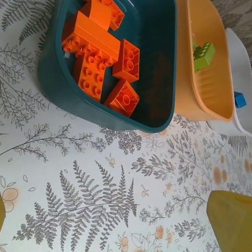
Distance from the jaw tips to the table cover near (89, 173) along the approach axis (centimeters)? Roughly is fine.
12 cm.

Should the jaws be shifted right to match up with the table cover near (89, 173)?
No.

